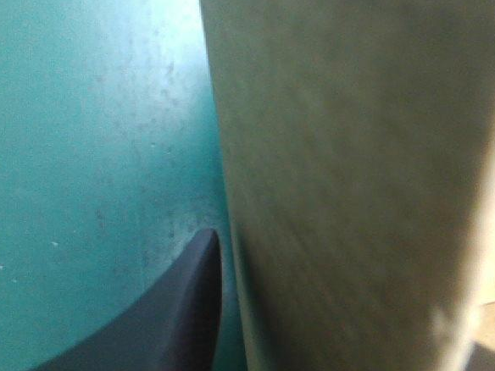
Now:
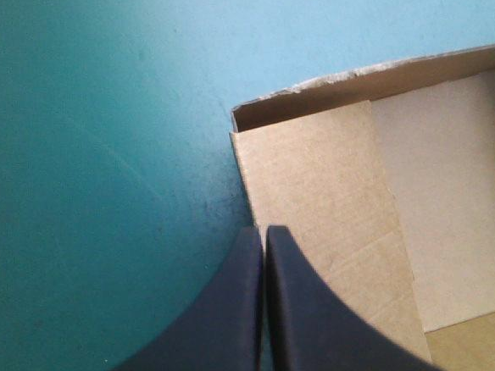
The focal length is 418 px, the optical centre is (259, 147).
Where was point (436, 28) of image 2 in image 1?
out of view
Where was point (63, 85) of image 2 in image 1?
out of view
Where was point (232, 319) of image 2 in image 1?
on the gripper
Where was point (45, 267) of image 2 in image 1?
out of view
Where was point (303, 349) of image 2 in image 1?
on the gripper
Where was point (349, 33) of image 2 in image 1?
out of view
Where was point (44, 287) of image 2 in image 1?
out of view
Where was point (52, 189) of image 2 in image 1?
out of view
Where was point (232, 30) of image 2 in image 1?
out of view
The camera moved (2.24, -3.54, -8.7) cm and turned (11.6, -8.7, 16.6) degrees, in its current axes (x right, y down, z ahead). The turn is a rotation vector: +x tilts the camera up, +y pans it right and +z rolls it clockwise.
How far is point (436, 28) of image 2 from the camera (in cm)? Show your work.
In image 1: out of view, so can't triangulate
Depth ≈ 36.4 cm
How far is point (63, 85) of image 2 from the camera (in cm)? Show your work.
In image 1: out of view, so can't triangulate
Depth ≈ 34.9 cm
